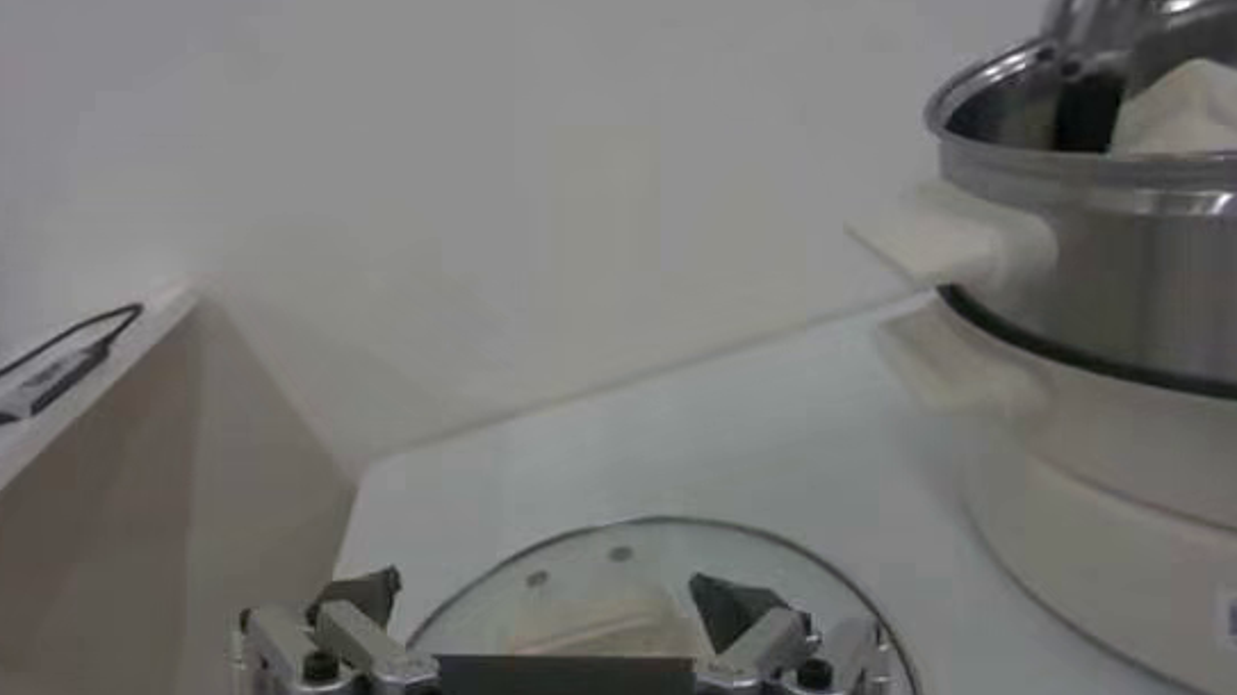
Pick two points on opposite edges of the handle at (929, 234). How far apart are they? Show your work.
True size ≈ 7.2 cm
Edge pixels: (853, 234), (1053, 234)
Size in the image = 1053 - 853 = 200 px
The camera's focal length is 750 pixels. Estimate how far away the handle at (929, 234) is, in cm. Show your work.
Distance from the camera = focal length × true size / size in the image = 750 × 7.2 / 200 = 27.0 cm
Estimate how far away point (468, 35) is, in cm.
54.7
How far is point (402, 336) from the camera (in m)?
0.658
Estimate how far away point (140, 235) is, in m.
0.622
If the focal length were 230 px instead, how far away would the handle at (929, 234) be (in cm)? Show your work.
Distance from the camera = focal length × true size / size in the image = 230 × 7.2 / 200 = 8.3 cm
